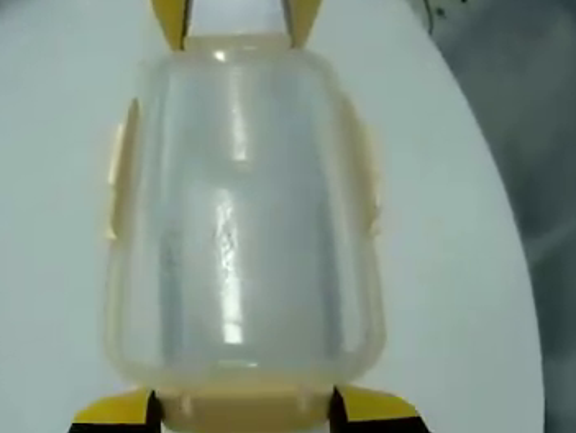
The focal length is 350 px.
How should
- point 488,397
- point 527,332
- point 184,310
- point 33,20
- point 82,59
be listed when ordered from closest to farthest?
point 184,310, point 488,397, point 527,332, point 82,59, point 33,20

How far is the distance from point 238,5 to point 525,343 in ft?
1.392

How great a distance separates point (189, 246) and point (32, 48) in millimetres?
356

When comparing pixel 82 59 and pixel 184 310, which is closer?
pixel 184 310

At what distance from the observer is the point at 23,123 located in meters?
0.256

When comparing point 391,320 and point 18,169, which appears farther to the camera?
point 18,169

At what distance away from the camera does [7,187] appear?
0.229m

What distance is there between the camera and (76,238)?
0.716ft

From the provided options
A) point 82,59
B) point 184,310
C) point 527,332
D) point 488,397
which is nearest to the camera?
point 184,310

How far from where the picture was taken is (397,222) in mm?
244

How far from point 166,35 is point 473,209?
25.2 centimetres

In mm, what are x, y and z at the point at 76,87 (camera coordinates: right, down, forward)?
(-200, -128, 275)

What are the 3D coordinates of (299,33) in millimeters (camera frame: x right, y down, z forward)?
(9, -106, 184)

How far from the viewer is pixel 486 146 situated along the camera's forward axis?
0.923 feet

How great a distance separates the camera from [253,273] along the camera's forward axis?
0.591 feet

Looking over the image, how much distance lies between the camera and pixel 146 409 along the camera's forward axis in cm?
8.5

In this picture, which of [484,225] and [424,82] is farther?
[424,82]

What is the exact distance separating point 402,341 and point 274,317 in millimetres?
97

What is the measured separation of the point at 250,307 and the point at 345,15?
32.6 centimetres

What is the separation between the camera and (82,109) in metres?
0.265

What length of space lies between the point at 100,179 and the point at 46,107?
119 millimetres

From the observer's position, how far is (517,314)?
22.3 centimetres

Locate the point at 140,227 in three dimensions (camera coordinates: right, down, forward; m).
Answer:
(-0.084, 0.006, 0.187)
